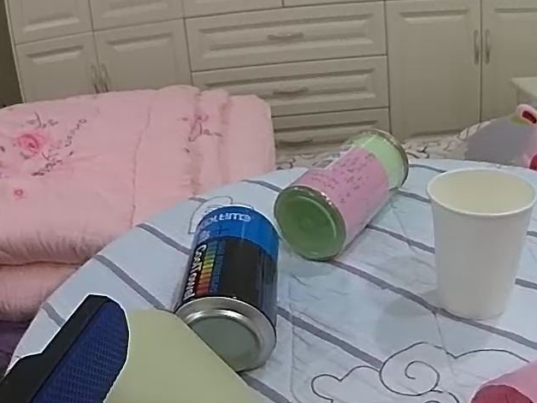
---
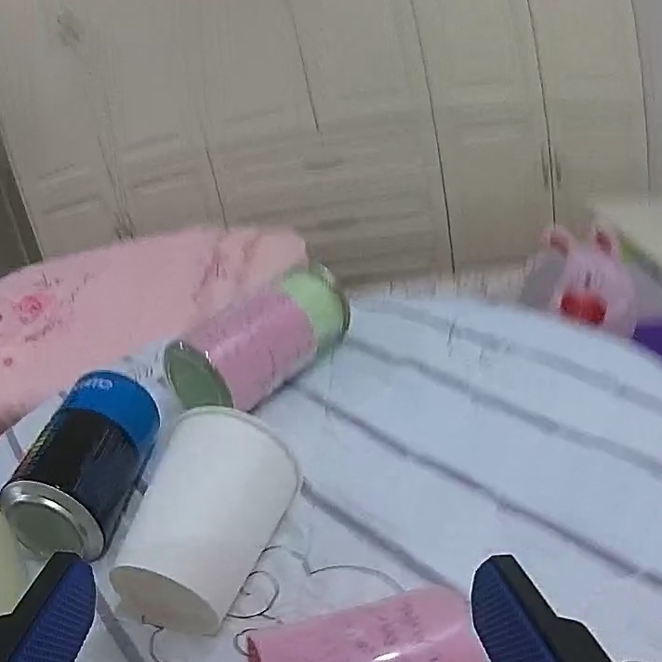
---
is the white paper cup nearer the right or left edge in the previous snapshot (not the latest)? Right
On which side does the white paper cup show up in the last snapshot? Left
